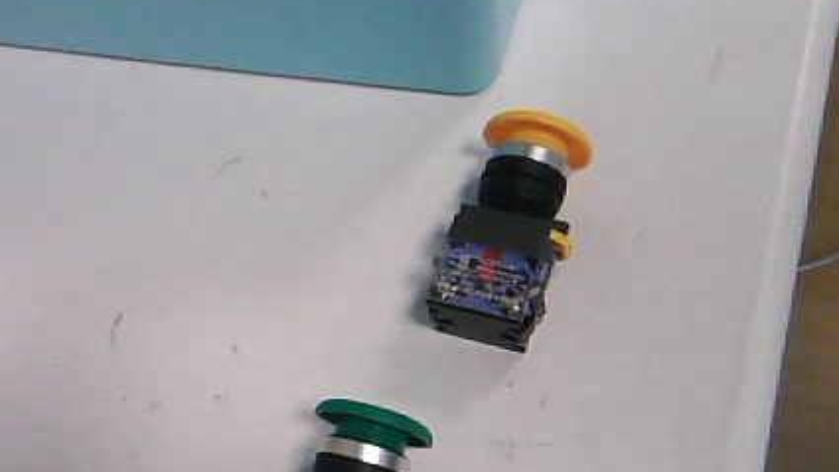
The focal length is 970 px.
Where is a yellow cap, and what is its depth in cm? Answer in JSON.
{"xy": [524, 125], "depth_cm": 32.6}
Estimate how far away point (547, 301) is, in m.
0.33
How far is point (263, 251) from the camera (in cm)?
36.9
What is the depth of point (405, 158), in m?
0.37
